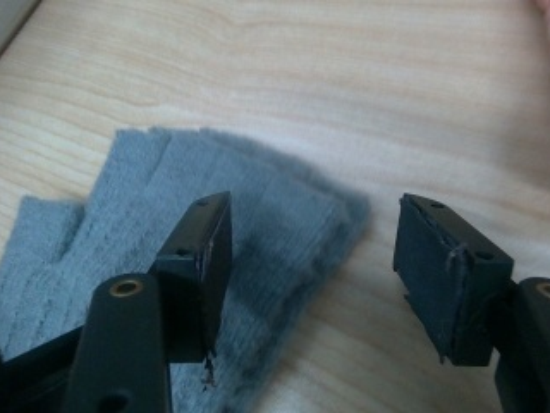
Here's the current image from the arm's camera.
> What's the camera-distance offset of the spot at x=14, y=102 beyond the spot at x=542, y=109, in centimeters? Just the number.
7.9
> What is the distance between the camera and the spot at x=514, y=234, in centimeters? Just the number.
10.7
> What is the depth value of the spot at x=305, y=188, in centimeters? Just the number.
11.0
> depth from camera for the spot at x=313, y=245
Report lengths in centimeters. Just the number.
11.3
> distance camera the spot at x=509, y=147
Report lengths in centimeters. Just the number.
11.6
> At what distance from the camera does the spot at x=6, y=326 appear, in centimeters? Just the number.
11.9
